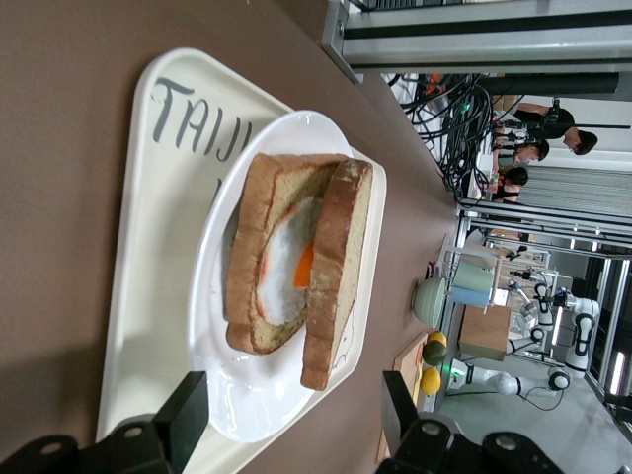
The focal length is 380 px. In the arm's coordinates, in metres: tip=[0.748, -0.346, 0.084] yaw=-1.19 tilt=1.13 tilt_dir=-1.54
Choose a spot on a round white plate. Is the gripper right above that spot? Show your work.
Round white plate: at (258, 394)
Spot straight below the gripper: (190, 347)
Gap right in the picture ≈ 0.058 m
Gap up in the picture ≈ -0.087 m
Picture right, in the arm's axes = (cos(yaw), sin(yaw)) = (cos(-1.19), sin(-1.19)) = (0.372, -0.928)
Picture up, in the arm's axes = (-sin(yaw), cos(yaw)) = (0.928, 0.372)
Move = gap right × picture right + gap up × picture up = 0.058 × (0.372, -0.928) + (-0.087) × (0.928, 0.372) = (-0.059, -0.086) m
New position = tip + move = (0.748, -0.346) + (-0.059, -0.086) = (0.689, -0.432) m
Length of the move = √((-0.059)² + (-0.086)²) = 0.104 m
Lined up (within 0.02 m)? 0.104 ≥ 0.02, so no
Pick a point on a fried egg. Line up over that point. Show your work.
Fried egg: at (288, 252)
Spot straight below the gripper: (190, 347)
Gap right in the picture ≈ 0.075 m
Gap up in the picture ≈ 0.023 m
Picture right, in the arm's axes = (cos(yaw), sin(yaw)) = (cos(-1.19), sin(-1.19)) = (0.372, -0.928)
Picture up, in the arm's axes = (-sin(yaw), cos(yaw)) = (0.928, 0.372)
Move = gap right × picture right + gap up × picture up = 0.075 × (0.372, -0.928) + 0.023 × (0.928, 0.372) = (0.049, -0.061) m
New position = tip + move = (0.748, -0.346) + (0.049, -0.061) = (0.797, -0.407) m
Length of the move = √(0.049² + (-0.061)²) = 0.078 m
Lined up already (within 0.02 m)? 0.078 ≥ 0.02, so no
